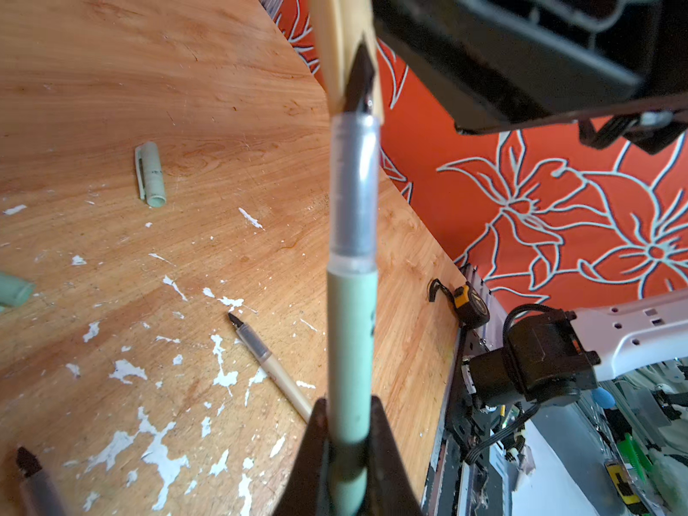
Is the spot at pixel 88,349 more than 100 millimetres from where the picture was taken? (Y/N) Y.
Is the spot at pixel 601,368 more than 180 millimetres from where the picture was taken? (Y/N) Y.
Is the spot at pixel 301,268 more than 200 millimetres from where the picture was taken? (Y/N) Y.
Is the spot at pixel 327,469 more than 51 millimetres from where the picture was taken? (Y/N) Y.
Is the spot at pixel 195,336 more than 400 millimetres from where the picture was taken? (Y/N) N.
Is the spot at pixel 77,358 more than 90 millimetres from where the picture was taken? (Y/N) Y.
